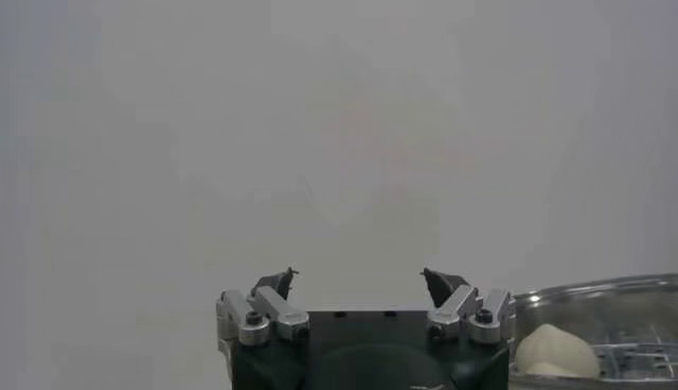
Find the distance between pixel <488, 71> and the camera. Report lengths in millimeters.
573 mm
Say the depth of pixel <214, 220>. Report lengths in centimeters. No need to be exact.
52 cm
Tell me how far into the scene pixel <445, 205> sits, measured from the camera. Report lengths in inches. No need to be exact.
22 in
